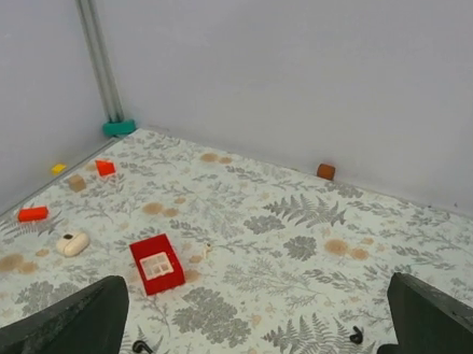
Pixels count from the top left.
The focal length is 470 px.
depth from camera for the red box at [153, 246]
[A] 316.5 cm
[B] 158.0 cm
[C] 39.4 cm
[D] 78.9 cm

D

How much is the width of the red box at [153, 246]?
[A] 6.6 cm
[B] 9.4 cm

A

